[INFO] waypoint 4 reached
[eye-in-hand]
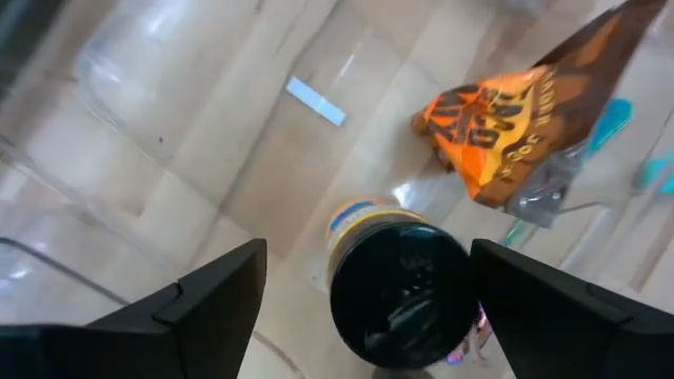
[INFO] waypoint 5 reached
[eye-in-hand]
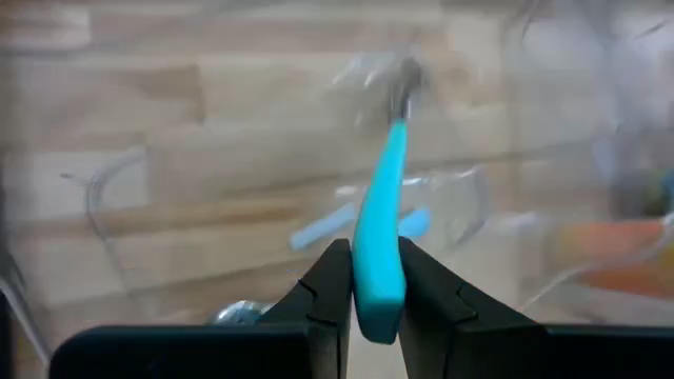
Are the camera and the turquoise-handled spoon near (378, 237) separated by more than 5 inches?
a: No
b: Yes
a
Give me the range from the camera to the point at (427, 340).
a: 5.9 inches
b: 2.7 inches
b
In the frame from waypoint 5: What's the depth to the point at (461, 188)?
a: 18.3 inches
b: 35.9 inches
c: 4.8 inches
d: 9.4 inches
d
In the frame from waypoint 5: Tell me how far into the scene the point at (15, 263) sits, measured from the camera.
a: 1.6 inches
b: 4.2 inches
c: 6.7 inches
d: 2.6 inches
c
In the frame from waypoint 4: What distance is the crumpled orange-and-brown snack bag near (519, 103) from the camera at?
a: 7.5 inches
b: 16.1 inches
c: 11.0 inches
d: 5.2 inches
d
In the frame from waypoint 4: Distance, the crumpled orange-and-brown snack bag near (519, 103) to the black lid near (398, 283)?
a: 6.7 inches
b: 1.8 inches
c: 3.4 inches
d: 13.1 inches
c
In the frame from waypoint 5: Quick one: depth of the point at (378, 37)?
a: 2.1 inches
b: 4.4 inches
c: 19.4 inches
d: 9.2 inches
d
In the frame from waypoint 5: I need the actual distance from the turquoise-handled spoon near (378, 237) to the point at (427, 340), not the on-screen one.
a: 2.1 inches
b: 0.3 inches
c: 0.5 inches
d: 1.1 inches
d
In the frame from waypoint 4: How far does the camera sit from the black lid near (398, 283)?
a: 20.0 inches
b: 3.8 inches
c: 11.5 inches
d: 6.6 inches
b
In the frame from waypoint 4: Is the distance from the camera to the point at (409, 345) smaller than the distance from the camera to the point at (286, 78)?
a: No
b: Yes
b
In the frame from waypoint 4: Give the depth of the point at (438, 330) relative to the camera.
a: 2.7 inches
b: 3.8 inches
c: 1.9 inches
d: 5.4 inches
b
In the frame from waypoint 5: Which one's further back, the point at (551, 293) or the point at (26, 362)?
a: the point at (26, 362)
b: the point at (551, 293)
b
